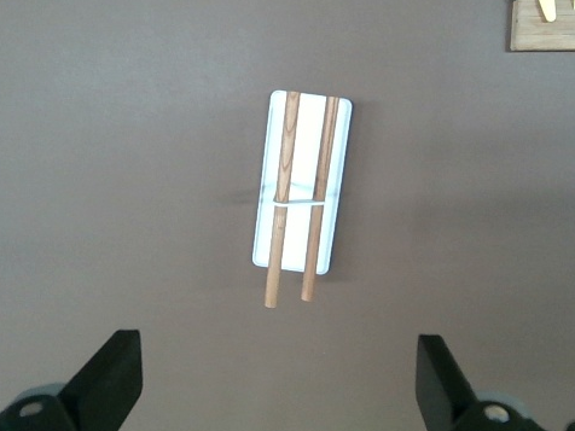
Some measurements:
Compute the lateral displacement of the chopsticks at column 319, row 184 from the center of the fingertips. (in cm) I'd say 2.2 cm right.
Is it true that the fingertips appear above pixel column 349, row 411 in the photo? Yes.
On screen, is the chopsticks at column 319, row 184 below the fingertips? No.
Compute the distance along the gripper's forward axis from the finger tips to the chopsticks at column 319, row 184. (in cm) Approximately 41.5 cm.
